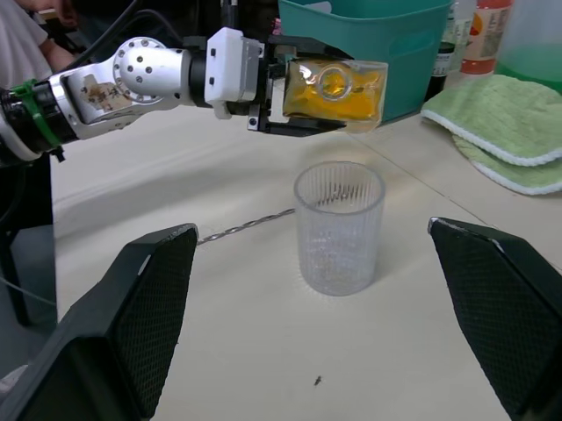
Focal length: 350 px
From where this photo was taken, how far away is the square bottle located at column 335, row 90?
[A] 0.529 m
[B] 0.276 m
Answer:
[B]
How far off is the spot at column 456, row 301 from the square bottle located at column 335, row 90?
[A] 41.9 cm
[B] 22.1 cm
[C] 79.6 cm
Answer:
[B]
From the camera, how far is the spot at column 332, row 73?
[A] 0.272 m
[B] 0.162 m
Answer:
[A]
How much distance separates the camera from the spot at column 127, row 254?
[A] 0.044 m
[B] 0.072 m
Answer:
[B]
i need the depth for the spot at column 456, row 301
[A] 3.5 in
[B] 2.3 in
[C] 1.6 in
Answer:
[A]
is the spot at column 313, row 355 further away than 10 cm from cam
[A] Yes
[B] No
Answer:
[A]
